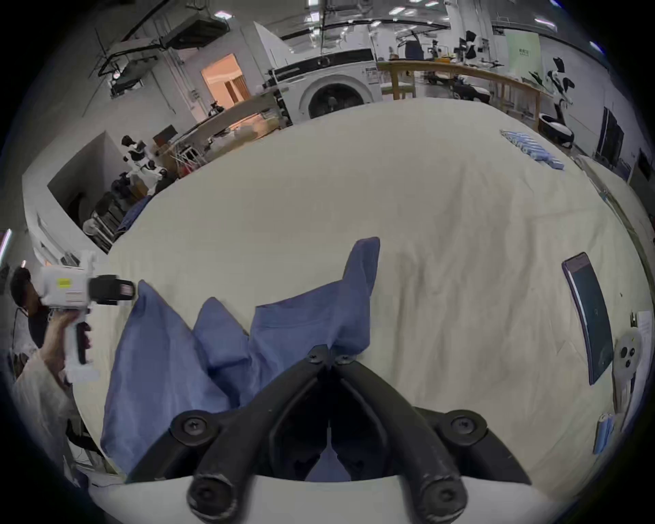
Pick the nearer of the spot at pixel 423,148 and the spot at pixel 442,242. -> The spot at pixel 442,242.
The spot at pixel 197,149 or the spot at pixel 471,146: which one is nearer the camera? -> The spot at pixel 471,146.
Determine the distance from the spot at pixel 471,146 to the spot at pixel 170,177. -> 161.8 in.
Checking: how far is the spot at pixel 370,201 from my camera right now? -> 10.2 in.
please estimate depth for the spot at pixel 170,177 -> 100.7 in.
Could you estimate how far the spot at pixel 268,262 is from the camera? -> 9.7 in.
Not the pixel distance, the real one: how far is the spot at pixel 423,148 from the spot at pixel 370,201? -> 7.7 in.
